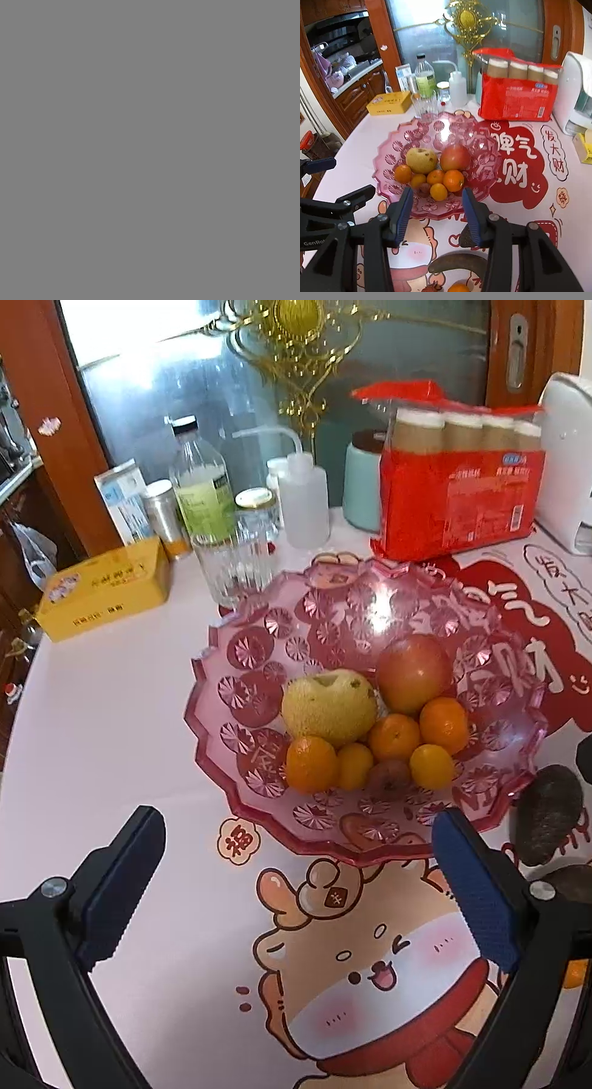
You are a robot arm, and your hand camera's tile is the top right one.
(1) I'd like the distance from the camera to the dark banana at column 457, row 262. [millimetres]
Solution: 174 millimetres
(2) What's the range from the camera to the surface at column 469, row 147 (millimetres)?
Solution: 341 millimetres
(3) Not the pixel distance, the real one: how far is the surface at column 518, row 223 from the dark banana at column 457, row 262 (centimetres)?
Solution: 14.9 centimetres
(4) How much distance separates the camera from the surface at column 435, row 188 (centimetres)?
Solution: 25.1 centimetres
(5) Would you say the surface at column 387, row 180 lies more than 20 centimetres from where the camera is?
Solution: yes
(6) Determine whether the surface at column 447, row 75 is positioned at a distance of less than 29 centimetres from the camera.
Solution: no
